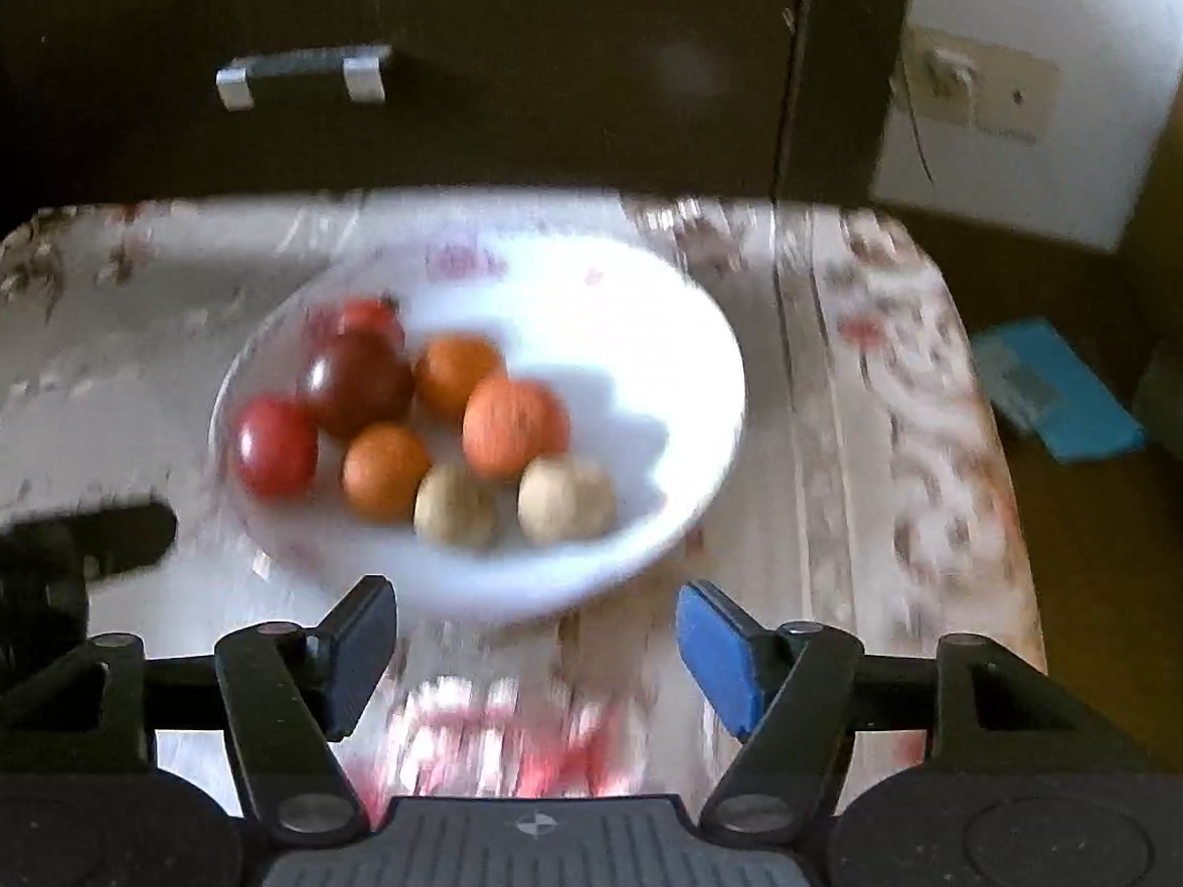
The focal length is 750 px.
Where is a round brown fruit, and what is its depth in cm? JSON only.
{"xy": [354, 382], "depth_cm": 24.2}
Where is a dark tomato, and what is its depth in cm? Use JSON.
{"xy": [276, 432], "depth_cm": 22.6}
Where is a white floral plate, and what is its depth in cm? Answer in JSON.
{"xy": [600, 319], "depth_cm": 29.2}
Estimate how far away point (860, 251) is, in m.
0.33
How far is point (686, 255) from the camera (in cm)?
33.3
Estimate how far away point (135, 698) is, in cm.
6.7
